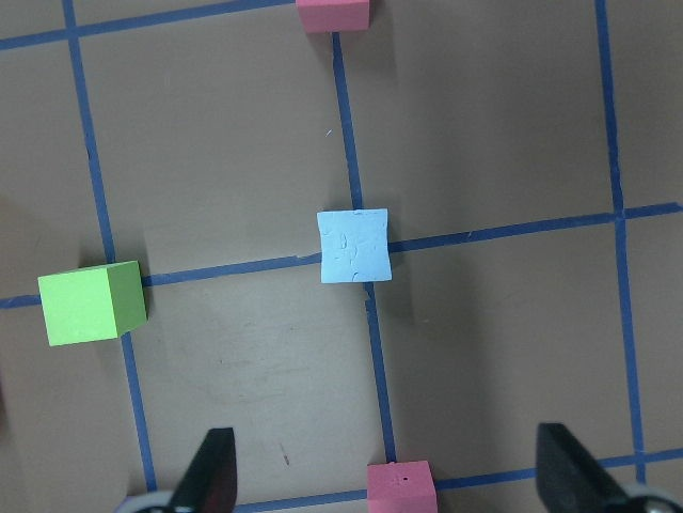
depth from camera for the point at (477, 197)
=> About 18.2 inches from the camera.
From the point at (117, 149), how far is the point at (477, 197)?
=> Just about 13.5 inches.
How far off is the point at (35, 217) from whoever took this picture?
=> It's roughly 18.8 inches from the lens.
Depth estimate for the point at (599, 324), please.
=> I'd estimate 18.5 inches.
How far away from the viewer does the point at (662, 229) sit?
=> I'd estimate 18.1 inches.
